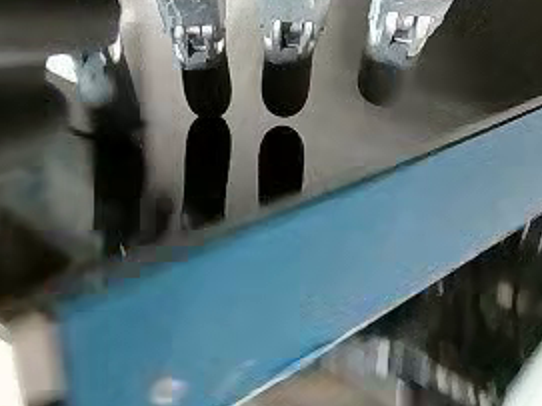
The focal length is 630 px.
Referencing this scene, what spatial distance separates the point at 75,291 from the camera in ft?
0.267

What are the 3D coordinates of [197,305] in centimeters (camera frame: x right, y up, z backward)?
(-1.2, -1.6, -9.7)

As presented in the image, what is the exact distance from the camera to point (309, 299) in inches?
4.77

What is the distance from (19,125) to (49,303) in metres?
0.027

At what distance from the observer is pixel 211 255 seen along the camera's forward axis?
96 millimetres

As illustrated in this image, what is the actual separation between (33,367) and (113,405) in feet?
0.061

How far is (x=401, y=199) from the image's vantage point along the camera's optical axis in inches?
4.91

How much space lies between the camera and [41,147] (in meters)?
0.065

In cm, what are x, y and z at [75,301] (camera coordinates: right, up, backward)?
(-2.6, -1.3, -8.0)

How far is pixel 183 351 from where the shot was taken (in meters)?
0.100

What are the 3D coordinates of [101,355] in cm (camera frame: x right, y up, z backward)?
(-2.4, -2.2, -8.7)

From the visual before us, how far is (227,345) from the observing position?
0.107m

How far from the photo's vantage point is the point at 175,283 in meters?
0.092

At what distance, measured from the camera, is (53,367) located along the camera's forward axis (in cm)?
8.2

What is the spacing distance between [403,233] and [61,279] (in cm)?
7.6
